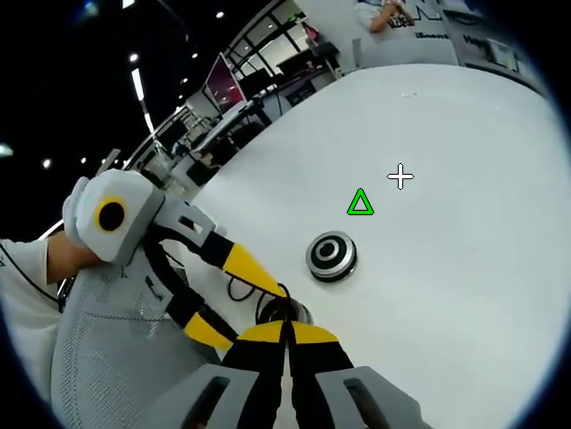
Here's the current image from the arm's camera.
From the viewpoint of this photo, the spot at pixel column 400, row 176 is 17.5cm away.
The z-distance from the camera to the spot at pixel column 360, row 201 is 18.6cm.
